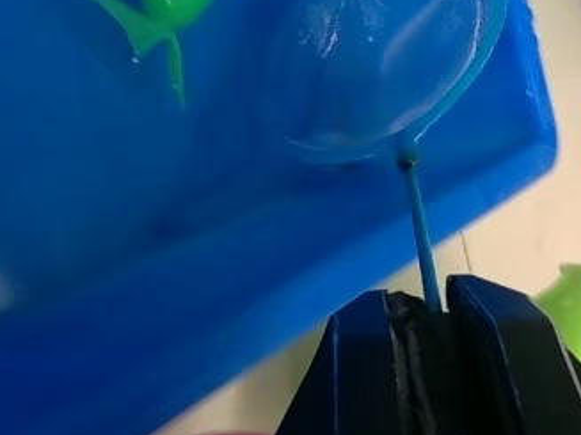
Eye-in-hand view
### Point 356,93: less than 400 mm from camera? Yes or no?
yes

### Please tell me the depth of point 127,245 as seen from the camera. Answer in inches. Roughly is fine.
7 in

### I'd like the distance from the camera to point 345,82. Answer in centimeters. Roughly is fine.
19 cm

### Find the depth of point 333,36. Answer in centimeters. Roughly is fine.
20 cm

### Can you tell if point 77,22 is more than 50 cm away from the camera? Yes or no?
no

